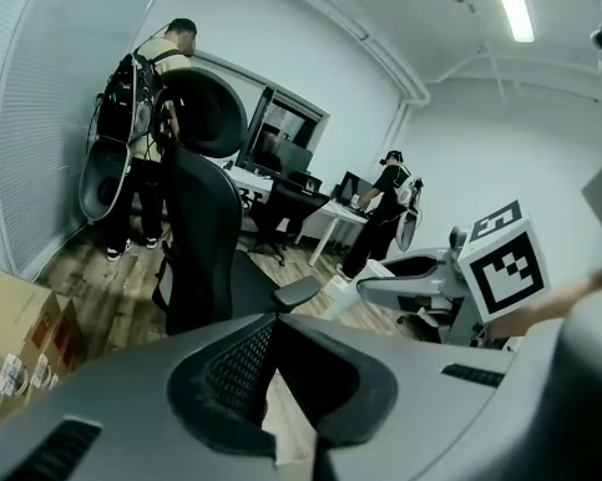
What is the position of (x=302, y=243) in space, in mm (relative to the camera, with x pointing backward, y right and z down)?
(-2810, 20, 48)

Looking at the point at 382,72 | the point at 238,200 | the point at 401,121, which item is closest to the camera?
the point at 238,200

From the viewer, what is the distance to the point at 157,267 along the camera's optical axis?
46.04 inches

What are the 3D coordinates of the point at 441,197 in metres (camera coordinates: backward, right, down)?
(-2.213, 1.913, -0.533)

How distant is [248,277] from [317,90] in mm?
2191

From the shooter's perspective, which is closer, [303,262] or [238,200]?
[238,200]

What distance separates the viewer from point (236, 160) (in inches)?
80.23

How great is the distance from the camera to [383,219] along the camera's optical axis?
2152 mm

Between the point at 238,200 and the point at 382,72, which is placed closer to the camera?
the point at 238,200

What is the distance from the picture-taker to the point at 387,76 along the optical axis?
2.011 meters

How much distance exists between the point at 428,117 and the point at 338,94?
1561 mm

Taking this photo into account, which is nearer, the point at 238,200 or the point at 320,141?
the point at 238,200

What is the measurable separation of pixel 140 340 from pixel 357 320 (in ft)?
6.010

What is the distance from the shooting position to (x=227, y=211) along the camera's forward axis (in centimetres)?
28.4

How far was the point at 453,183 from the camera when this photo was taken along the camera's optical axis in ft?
6.852

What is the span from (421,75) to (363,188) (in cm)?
205.6

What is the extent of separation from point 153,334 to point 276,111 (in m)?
2.452

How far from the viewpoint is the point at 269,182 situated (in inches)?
73.29

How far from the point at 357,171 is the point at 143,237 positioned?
276.0 centimetres

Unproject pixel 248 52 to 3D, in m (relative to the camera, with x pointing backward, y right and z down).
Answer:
(-1.314, -0.486, -1.905)

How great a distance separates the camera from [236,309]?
729 millimetres

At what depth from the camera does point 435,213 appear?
2.281 metres

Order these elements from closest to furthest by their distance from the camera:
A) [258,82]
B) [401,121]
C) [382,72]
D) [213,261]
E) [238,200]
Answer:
[238,200]
[213,261]
[258,82]
[382,72]
[401,121]
